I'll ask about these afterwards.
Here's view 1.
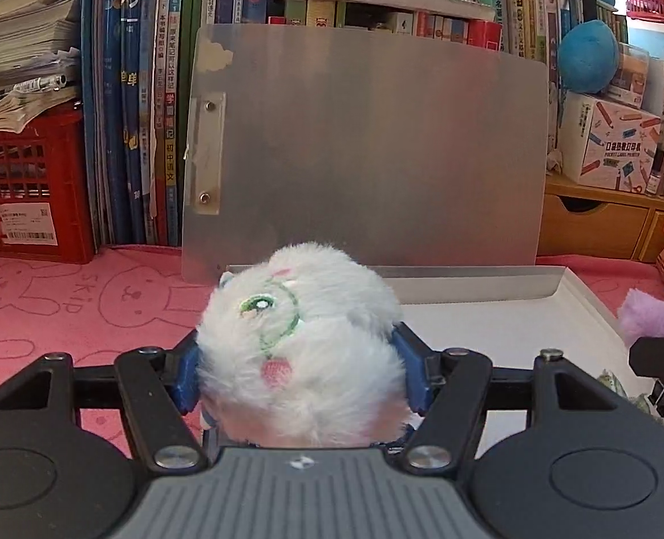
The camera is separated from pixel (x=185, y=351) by 114 mm.
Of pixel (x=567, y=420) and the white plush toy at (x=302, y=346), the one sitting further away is the white plush toy at (x=302, y=346).
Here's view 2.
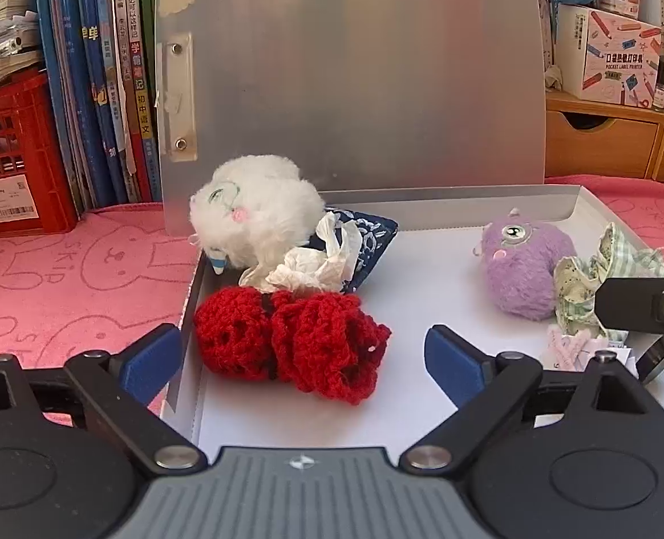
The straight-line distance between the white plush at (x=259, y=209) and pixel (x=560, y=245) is 186 mm.
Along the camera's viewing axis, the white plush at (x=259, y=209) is 221 mm out.
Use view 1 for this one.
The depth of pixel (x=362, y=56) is 319 mm.
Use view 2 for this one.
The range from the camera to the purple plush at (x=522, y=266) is 232 mm.
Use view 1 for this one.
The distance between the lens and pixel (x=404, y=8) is 318 mm.
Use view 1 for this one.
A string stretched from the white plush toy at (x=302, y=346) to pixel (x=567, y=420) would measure 73 mm.
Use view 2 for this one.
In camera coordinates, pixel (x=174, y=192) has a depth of 303 mm.
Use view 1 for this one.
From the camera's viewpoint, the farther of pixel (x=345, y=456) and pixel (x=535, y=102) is pixel (x=535, y=102).
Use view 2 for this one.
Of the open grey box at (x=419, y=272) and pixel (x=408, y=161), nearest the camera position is the open grey box at (x=419, y=272).
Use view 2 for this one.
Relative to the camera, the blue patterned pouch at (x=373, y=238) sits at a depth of 244 mm.
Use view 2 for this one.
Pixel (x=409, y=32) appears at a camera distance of 291 mm.
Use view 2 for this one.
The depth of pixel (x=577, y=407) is 73 mm.
